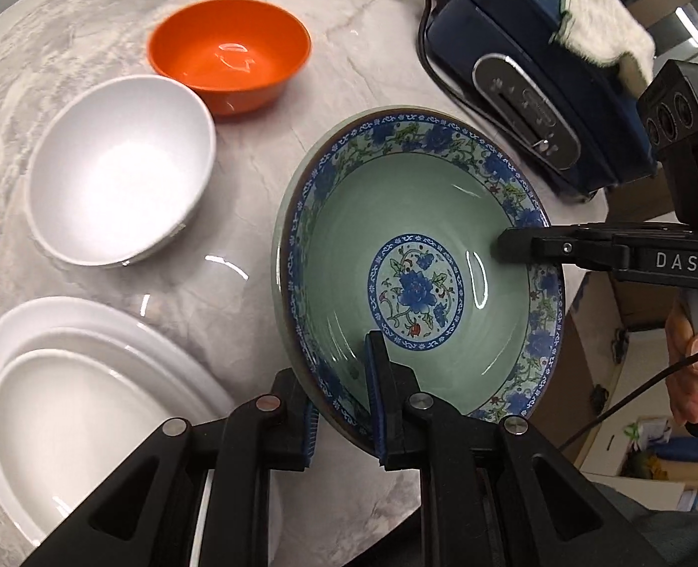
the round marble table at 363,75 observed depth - 0.24 metres.
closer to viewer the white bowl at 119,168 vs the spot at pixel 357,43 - The white bowl at 119,168.
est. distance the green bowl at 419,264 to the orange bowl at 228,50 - 0.22 metres.
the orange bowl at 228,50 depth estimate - 0.18 metres.
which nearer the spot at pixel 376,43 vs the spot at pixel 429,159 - The spot at pixel 429,159.
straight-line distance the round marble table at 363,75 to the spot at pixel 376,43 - 0.07 metres.
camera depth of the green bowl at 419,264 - 0.15 metres.
